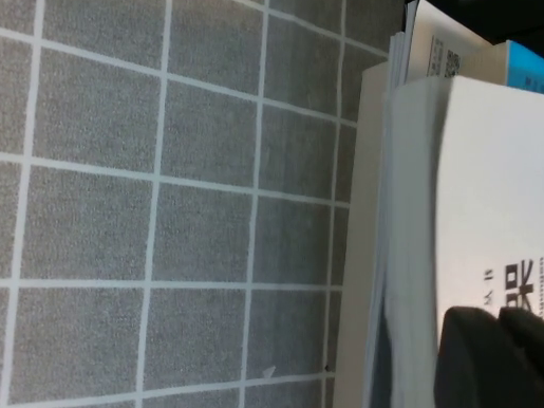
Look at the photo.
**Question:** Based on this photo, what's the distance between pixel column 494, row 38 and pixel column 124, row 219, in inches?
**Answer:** about 8 inches

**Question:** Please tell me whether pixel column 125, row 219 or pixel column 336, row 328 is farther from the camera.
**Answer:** pixel column 336, row 328

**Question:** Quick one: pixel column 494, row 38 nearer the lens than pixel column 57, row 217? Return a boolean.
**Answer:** false

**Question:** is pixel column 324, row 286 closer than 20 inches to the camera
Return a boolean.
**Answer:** true

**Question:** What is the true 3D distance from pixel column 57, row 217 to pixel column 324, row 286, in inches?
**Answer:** about 5 inches

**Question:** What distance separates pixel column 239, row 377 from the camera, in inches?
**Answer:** about 11 inches

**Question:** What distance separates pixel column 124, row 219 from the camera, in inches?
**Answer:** about 9 inches

